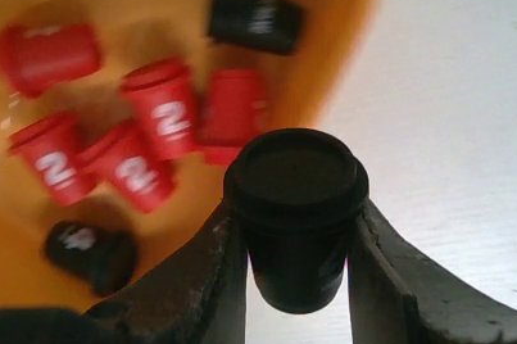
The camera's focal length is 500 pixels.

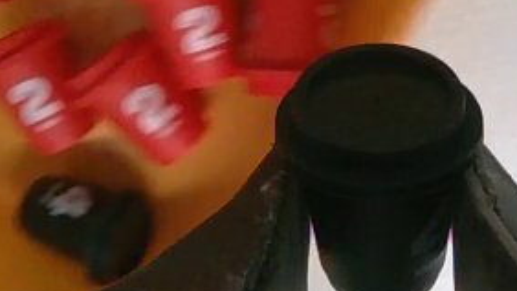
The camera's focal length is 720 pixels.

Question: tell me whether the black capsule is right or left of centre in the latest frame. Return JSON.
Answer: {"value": "left"}

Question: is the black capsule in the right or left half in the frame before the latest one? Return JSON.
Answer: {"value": "left"}

